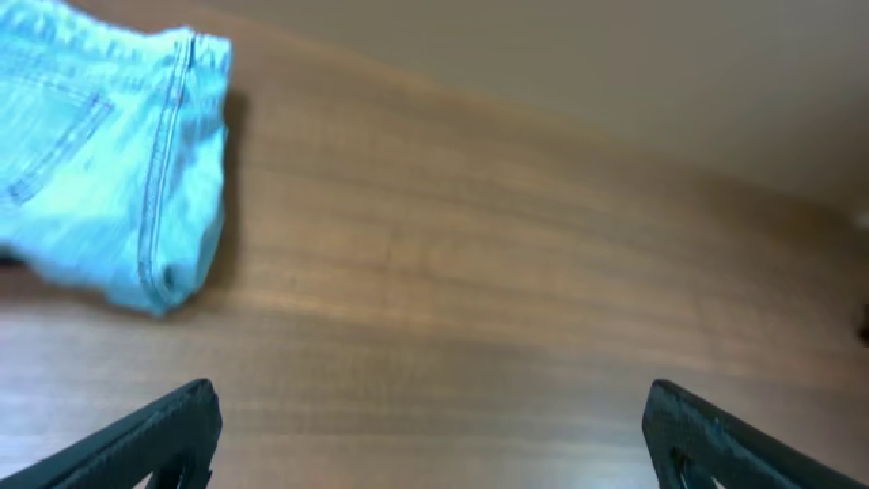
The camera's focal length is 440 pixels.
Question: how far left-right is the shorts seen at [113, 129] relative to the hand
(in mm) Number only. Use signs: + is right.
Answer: -225

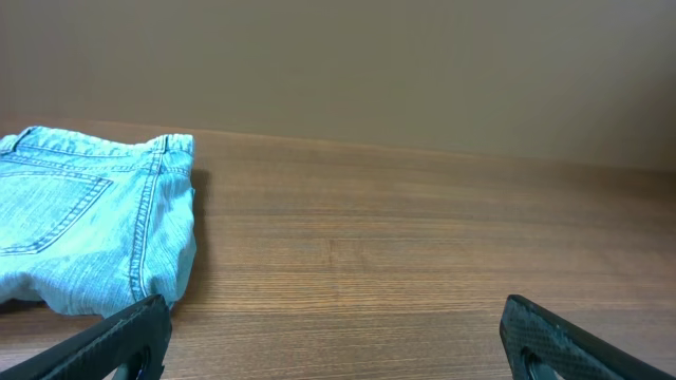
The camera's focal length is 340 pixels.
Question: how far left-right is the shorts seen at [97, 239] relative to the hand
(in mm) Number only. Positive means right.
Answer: -194

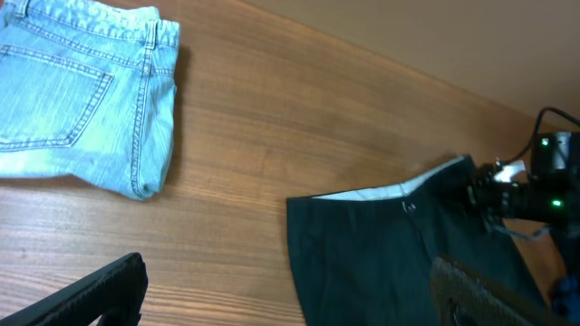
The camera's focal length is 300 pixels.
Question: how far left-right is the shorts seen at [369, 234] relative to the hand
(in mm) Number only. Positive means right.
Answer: +131

